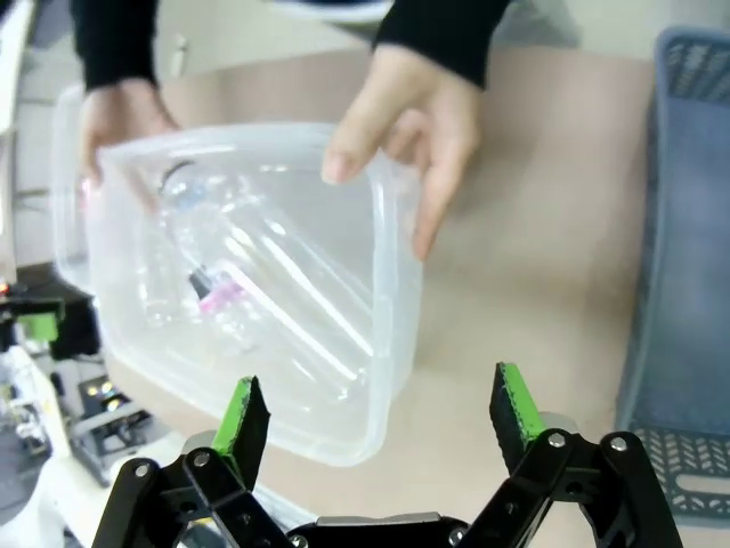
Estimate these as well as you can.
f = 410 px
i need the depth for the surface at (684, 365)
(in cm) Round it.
27 cm
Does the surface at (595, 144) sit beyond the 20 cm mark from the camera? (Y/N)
Y
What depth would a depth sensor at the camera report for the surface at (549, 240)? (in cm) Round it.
32 cm
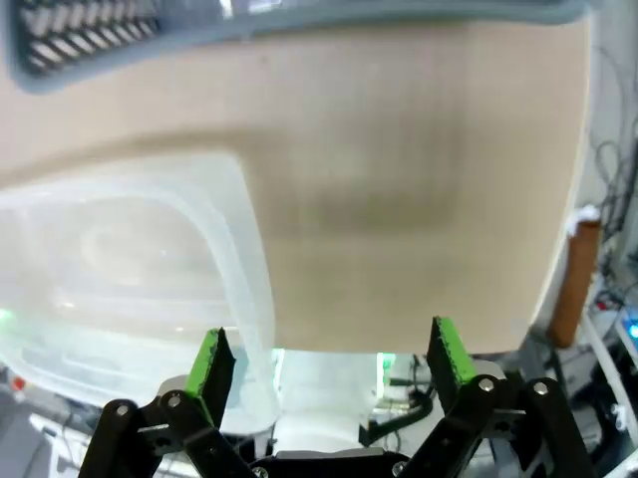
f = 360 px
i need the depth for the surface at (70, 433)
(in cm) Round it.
72 cm
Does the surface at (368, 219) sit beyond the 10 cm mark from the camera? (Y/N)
Y
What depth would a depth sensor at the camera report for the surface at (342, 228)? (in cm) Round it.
26 cm
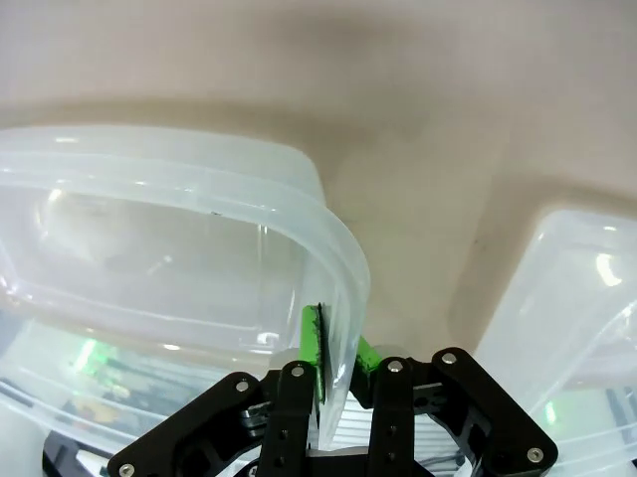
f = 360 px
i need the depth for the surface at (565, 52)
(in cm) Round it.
13 cm
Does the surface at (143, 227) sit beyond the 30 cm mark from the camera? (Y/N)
N
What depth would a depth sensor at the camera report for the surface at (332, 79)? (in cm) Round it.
15 cm
